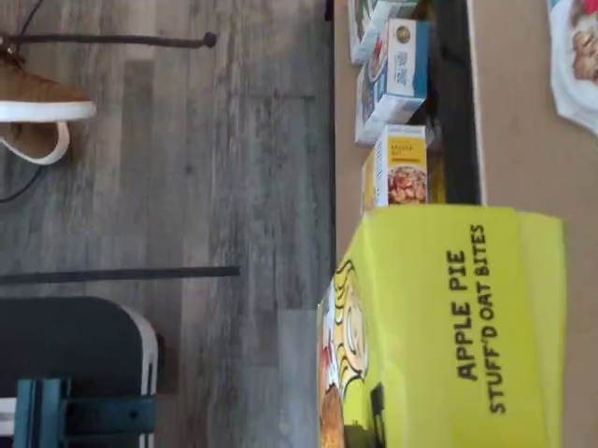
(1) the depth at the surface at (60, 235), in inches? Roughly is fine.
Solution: 41 inches
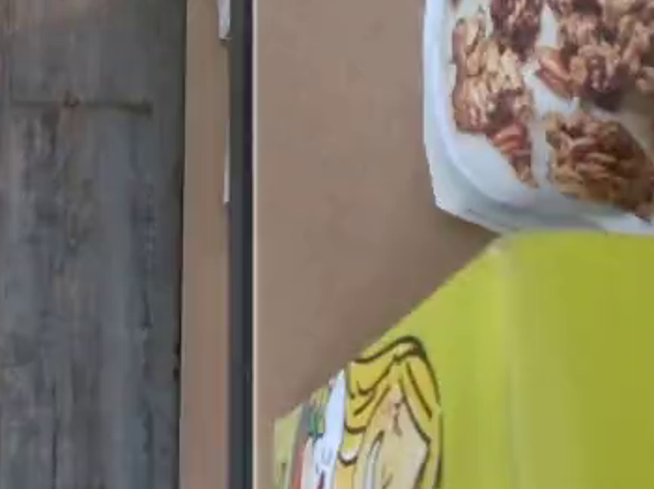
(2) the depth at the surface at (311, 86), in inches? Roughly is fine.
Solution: 12 inches
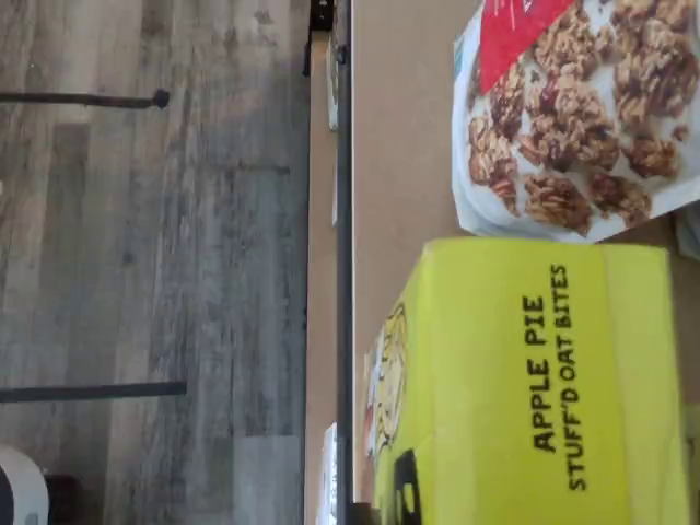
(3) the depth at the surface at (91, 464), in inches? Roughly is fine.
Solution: 36 inches
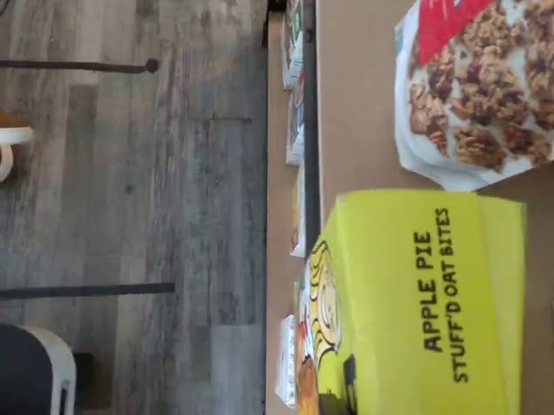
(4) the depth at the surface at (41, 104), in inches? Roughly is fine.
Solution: 42 inches
